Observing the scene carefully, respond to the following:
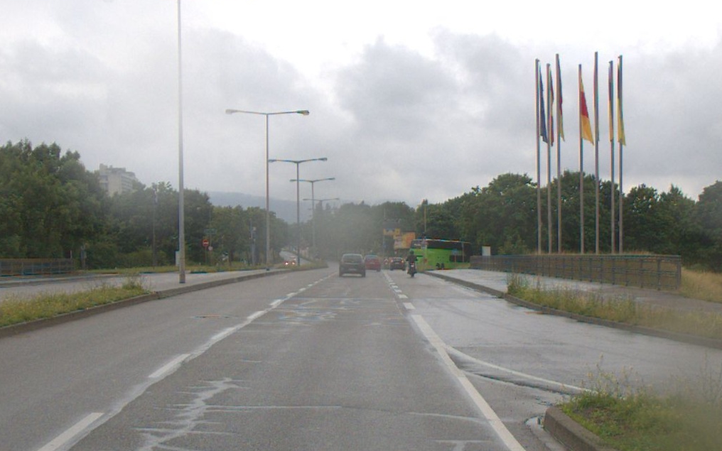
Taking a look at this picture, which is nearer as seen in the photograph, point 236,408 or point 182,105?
point 236,408

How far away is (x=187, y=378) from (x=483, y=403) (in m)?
3.59

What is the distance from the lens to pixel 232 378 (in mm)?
13170

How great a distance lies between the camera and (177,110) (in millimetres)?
42086

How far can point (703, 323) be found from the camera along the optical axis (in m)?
21.8

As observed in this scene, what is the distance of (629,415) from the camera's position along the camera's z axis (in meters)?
9.74

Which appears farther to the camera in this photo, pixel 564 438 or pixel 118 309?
pixel 118 309

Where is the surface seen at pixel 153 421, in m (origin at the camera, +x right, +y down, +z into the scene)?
(-1.78, 1.61, 9.82)

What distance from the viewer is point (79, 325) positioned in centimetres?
2149

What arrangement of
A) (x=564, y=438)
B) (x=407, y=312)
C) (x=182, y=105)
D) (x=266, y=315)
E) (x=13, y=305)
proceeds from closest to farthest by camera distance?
(x=564, y=438) → (x=13, y=305) → (x=266, y=315) → (x=407, y=312) → (x=182, y=105)

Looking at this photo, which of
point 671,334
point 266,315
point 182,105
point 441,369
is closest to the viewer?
point 441,369

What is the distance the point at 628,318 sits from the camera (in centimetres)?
2464

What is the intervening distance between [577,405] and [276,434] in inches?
114

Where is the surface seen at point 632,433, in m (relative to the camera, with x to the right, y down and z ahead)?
(2.03, 1.48, 8.57)

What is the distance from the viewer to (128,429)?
30.7 feet

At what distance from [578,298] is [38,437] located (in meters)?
21.4

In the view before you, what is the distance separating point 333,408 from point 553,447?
264cm

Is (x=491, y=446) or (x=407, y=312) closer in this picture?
(x=491, y=446)

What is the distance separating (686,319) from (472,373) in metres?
9.99

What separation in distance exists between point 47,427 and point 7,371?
181 inches

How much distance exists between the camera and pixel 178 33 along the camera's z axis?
138 ft

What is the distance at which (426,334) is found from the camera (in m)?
20.8

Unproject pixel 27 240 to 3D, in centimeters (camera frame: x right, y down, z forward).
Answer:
(-2318, 98, 7939)
